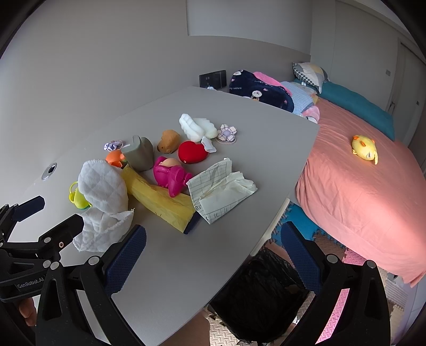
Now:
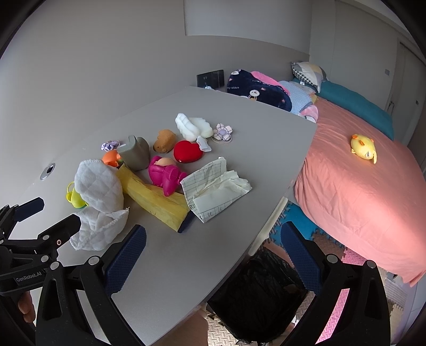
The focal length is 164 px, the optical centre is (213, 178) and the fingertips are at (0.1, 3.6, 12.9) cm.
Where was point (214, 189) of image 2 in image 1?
[220, 190]
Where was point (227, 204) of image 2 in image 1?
[232, 205]
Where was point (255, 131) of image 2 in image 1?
[259, 132]
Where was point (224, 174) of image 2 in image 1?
[230, 175]
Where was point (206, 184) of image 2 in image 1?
[212, 185]
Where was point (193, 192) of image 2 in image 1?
[199, 193]
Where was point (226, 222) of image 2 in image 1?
[232, 223]
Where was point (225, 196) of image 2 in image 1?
[231, 197]
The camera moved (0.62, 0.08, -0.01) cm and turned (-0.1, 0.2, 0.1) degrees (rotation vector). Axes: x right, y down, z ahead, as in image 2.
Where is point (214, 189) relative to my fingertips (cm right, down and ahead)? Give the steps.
Same point in image 1: (220, 190)
Lens distortion: small
Without the rotation = (220, 190) rotated by (0.1, -0.2, -0.1) degrees = (219, 190)
Disparity in x = 219 - 214 = 5 px, too small to triangulate
Depth ≈ 19.0 cm
Right of the camera = (x - centre x) * depth / focal length = (214 - 213) * 19.0 / 164 = 0.1 cm
Down from the camera = (y - centre y) * depth / focal length = (189 - 178) * 19.0 / 164 = 1.3 cm
From the fingertips = (right, down, depth) - fingertips = (0.1, 1.3, 19.0) - (0.1, 3.6, 12.9) = (0.0, -2.3, 6.1) cm
If I closed now, would that point be between the fingertips? no
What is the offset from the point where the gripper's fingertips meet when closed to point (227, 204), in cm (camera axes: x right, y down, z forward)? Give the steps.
Same point in image 1: (232, 205)
Lens distortion: small
Without the rotation = (232, 205) rotated by (0.1, -0.2, -0.1) degrees = (231, 205)
Disparity in x = 231 - 227 = 4 px, too small to triangulate
Depth ≈ 19.9 cm
Right of the camera = (x - centre x) * depth / focal length = (227 - 213) * 19.9 / 164 = 1.7 cm
Down from the camera = (y - centre y) * depth / focal length = (204 - 178) * 19.9 / 164 = 3.2 cm
From the fingertips = (right, down, depth) - fingertips = (1.7, 3.2, 19.9) - (0.1, 3.6, 12.9) = (1.6, -0.4, 7.0) cm
If I closed now, would that point be between the fingertips? no
